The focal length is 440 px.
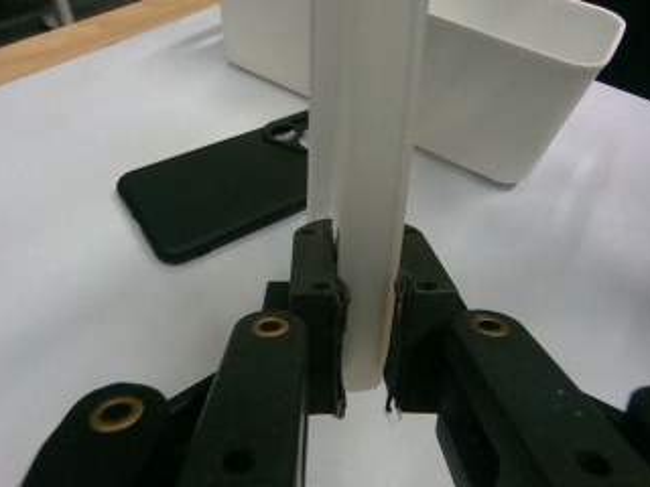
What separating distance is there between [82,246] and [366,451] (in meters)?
0.182

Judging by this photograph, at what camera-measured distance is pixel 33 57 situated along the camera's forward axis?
0.390m

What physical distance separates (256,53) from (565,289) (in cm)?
27.8

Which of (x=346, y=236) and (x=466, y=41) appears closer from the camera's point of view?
(x=346, y=236)

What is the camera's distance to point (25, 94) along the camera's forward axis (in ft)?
1.055

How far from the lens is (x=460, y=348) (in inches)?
2.77

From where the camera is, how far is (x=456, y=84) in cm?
27.4

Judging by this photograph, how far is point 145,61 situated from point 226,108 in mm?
97

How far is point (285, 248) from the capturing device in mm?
254

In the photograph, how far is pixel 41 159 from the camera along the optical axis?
279 mm

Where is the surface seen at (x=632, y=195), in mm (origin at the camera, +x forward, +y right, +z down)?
(323, 222, -35)

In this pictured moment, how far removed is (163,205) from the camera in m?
0.251

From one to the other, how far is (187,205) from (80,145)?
10.4 cm

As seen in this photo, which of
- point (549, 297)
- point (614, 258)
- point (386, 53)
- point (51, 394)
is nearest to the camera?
point (386, 53)

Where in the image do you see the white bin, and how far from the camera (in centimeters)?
[492,92], 26.5 centimeters

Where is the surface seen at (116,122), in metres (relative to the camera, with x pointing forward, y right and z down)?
(0.311, -0.149, -0.087)

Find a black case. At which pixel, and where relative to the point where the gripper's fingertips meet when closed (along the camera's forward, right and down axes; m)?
(214, 191), offset (0.150, -0.073, -0.039)

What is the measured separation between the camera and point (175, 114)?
1.068 feet

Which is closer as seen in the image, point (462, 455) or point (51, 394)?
point (462, 455)
